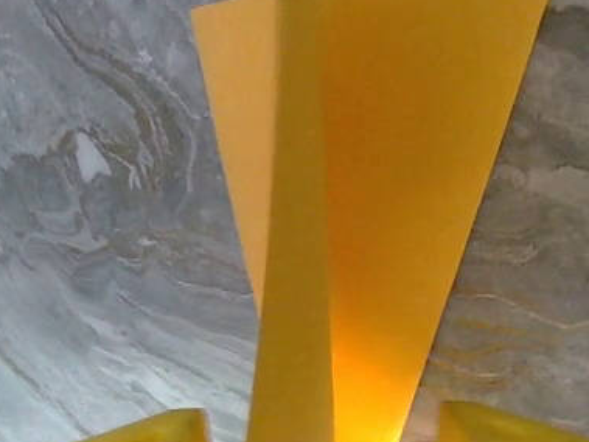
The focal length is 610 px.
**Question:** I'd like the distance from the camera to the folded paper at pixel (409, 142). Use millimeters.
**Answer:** Approximately 117mm.

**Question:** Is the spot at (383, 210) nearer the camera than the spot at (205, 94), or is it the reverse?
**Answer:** The spot at (383, 210), it seems.

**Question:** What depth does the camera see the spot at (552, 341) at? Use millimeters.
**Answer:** 115mm or so.

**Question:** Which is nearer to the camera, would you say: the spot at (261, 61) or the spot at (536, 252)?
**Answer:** the spot at (536, 252)

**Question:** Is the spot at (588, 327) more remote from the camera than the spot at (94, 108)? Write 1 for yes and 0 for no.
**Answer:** 0

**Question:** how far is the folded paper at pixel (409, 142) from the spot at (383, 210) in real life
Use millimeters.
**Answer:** 16mm

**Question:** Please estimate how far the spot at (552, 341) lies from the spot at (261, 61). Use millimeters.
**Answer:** Somewhere around 87mm.

